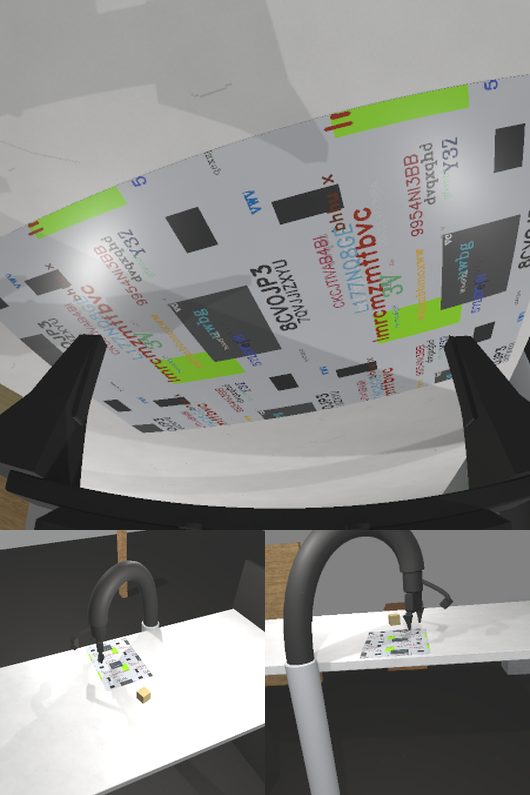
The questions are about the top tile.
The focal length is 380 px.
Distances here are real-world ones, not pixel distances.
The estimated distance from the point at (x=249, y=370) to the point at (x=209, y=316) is 5.5 cm.
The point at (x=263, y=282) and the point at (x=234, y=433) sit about 18.2 cm from each other.
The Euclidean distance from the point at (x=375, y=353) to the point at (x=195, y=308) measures 10.8 cm.
